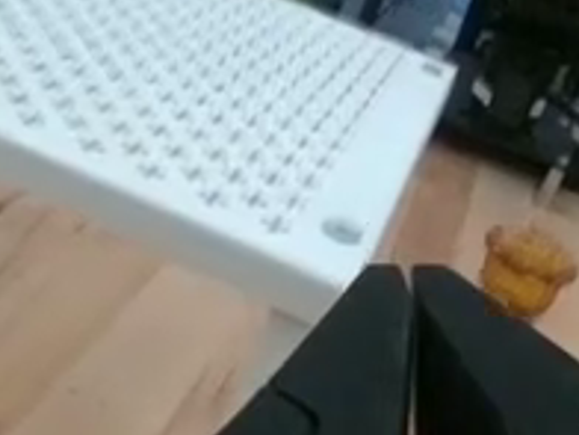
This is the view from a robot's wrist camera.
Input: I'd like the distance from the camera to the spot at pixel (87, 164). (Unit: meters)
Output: Maybe 0.212 m.
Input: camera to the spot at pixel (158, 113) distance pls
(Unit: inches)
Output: It's roughly 9.6 in from the lens.
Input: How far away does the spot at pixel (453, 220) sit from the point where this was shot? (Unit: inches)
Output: I'd estimate 22.2 in.
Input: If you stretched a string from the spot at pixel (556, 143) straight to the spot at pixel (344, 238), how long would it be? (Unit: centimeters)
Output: ~51.2 cm
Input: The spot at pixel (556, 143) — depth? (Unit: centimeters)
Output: Roughly 69.3 cm from the viewpoint.
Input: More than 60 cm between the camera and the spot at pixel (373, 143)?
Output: No.
